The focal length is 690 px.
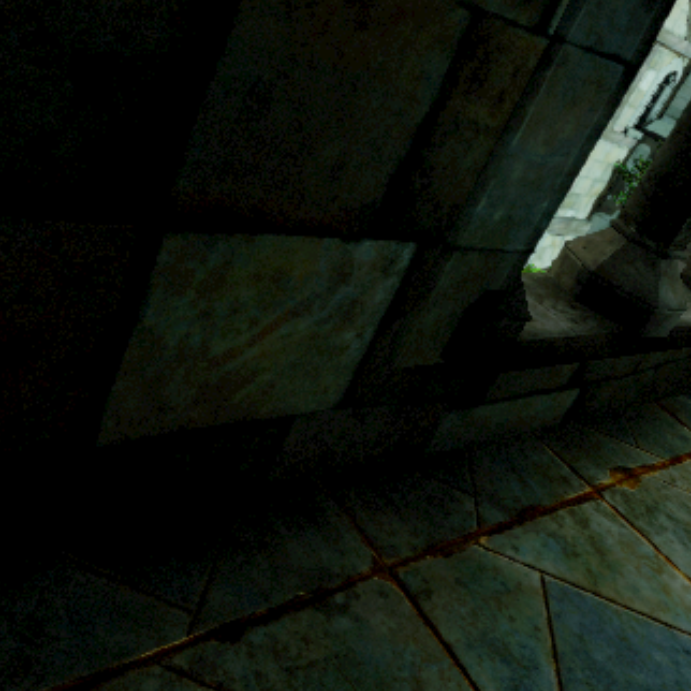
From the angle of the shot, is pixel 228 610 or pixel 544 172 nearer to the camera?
pixel 228 610

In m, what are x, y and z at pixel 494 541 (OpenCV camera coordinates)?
(0.35, 0.45, 1.76)

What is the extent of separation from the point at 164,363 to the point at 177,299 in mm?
129

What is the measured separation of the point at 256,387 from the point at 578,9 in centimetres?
88

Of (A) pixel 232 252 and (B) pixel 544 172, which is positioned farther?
(B) pixel 544 172

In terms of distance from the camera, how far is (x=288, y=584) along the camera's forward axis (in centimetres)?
139

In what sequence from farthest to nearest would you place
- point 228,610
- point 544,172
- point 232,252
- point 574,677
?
1. point 574,677
2. point 544,172
3. point 228,610
4. point 232,252

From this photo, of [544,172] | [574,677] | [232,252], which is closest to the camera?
[232,252]

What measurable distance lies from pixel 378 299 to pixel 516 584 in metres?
0.76

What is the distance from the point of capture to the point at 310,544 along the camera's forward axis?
150 cm

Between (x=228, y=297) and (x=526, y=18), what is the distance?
2.21 ft

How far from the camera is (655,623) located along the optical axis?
1.76 m

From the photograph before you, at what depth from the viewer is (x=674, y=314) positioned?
2.29m

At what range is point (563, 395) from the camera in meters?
2.24

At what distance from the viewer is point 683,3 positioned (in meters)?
17.3

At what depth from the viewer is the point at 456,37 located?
103 centimetres

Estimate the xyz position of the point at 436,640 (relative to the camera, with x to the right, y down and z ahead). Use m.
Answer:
(0.17, 0.55, 1.44)

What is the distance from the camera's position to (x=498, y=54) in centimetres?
111

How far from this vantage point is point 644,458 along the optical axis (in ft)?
7.97

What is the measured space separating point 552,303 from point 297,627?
129 cm

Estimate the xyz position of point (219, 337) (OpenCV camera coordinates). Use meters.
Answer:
(-0.21, -0.02, 1.15)

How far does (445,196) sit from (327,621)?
2.69 ft
